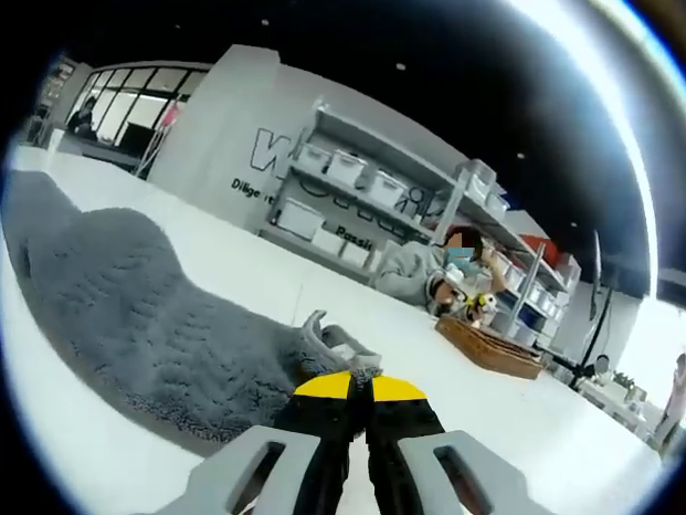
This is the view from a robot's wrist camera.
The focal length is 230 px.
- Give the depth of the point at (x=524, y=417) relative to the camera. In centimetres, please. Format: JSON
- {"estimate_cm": 22.4}
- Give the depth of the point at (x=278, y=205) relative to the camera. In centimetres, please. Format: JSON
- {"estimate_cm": 236.2}
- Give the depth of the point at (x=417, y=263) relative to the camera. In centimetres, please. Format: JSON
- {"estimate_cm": 115.4}
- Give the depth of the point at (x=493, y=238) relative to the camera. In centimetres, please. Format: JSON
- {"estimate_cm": 267.4}
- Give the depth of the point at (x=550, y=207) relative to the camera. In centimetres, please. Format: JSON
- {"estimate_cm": 234.2}
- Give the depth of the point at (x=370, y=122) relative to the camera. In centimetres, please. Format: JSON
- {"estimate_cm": 239.5}
